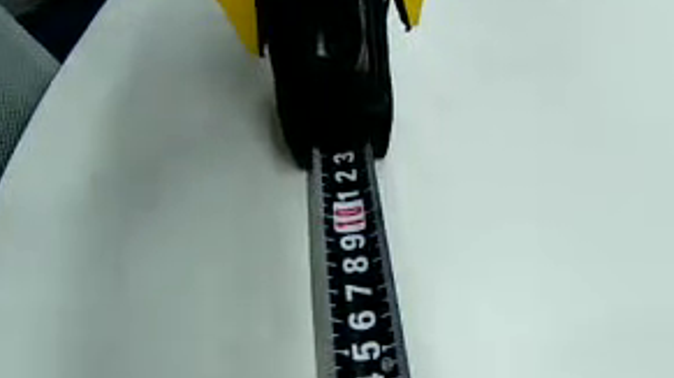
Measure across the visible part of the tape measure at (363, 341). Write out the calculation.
Physical span ≈ 2.4 cm
Opposite edges: (319, 350), (402, 335)
Span in pixels = √((402 - 319)² + (350 - 335)²) = 84 px
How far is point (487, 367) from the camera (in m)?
0.144
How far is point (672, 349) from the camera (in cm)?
14.3
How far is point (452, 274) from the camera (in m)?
0.164
